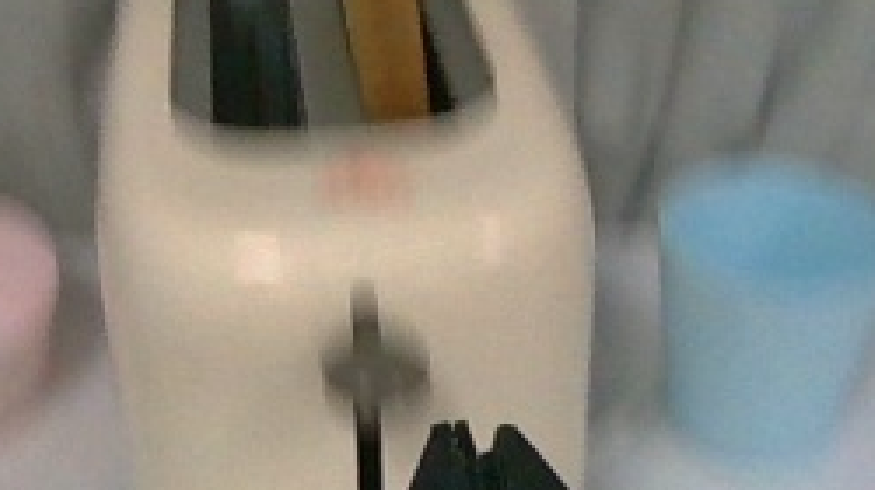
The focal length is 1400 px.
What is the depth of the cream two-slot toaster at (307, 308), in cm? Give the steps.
Actual span ≈ 12.2 cm
Edges: (106, 308), (589, 308)
Apparent span = 589 − 106 = 483 px
Depth = focal length × actual span ÷ apparent span = 1400 × 12.2 ÷ 483 = 35.4 cm
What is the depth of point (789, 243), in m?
0.496
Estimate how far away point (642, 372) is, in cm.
53.3
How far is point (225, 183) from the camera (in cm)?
34.6
